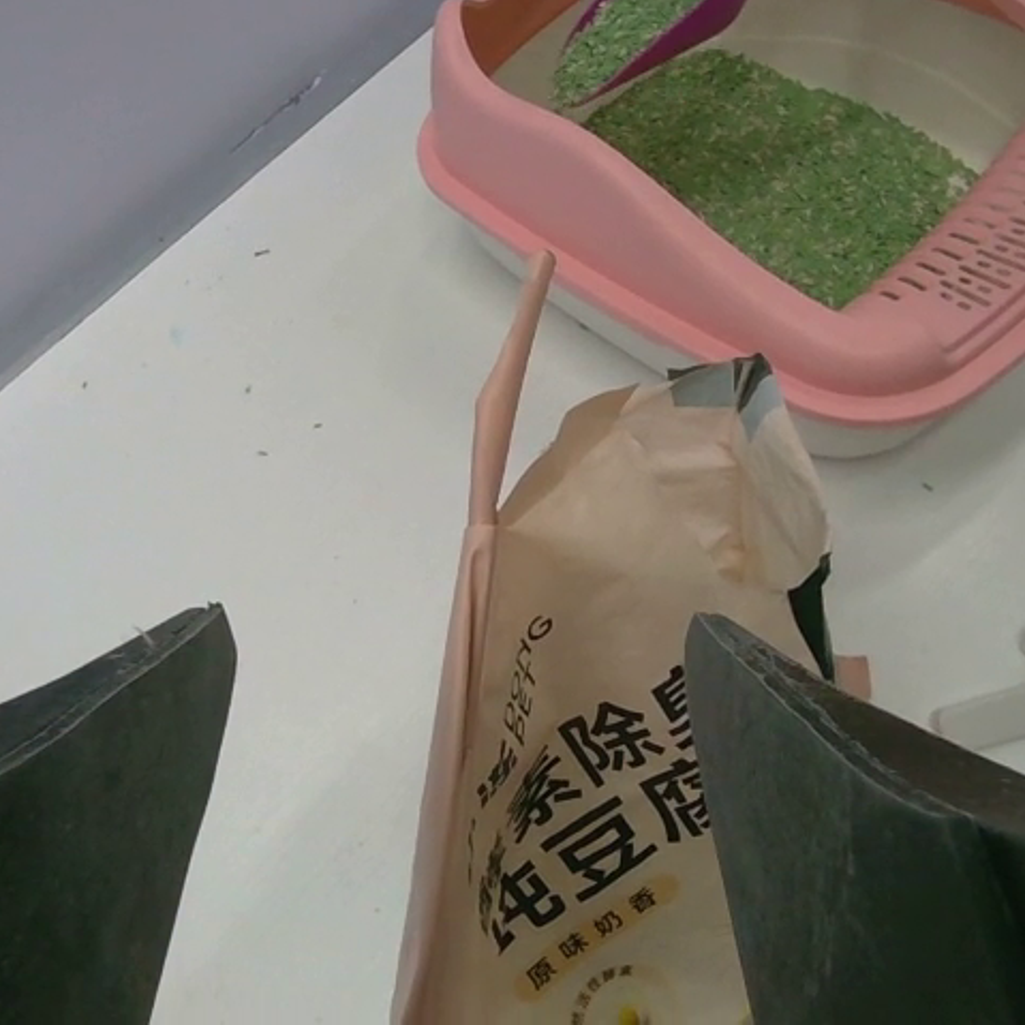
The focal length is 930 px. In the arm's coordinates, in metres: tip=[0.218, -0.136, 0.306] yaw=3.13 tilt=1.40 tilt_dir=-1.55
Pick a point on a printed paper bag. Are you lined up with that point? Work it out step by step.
Printed paper bag: at (655, 527)
Going straight down, the gripper lands at: (538, 752)
Gap right in the picture: about 0.030 m
Gap up in the picture: about 0.052 m
Picture right, in the arm's axes = (cos(yaw), sin(yaw)) = (cos(3.13), sin(3.13)) = (-1.000, 0.012)
Picture up, in the arm's axes = (-sin(yaw), cos(yaw)) = (-0.012, -1.000)
Move = gap right * picture right + gap up * picture up = 0.030 * (-1.000, 0.012) + 0.052 * (-0.012, -1.000) = (-0.031, -0.052) m
Target = tip + move = (0.218, -0.136) + (-0.031, -0.052) = (0.187, -0.188) m
Distance to move = sqrt((-0.031)^2 + (-0.052)^2) = 0.061 m
Lined up (within 0.02 m)? 0.061 >= 0.02, so no
